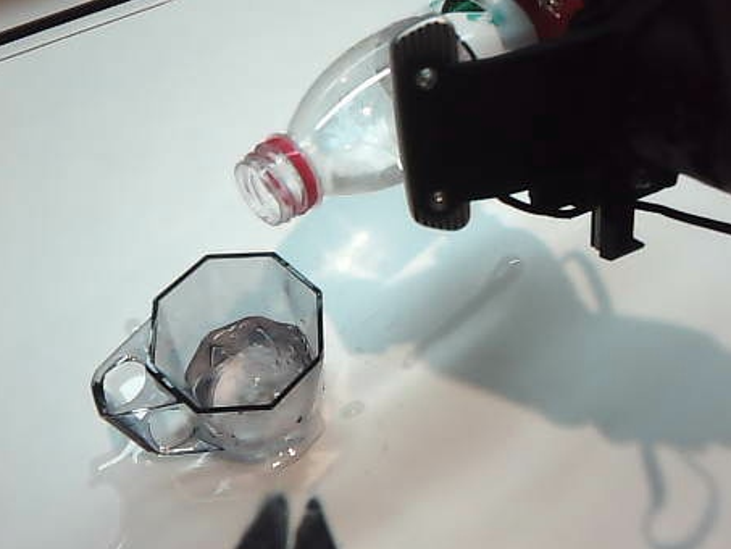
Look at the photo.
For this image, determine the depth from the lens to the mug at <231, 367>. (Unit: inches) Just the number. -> 16.3
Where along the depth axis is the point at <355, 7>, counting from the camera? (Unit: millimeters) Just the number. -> 575
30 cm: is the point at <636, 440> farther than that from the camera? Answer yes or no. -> yes
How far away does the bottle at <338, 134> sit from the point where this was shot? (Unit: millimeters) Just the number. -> 271
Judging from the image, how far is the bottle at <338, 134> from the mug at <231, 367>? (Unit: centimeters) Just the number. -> 18.9
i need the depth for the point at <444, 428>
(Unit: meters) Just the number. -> 0.416
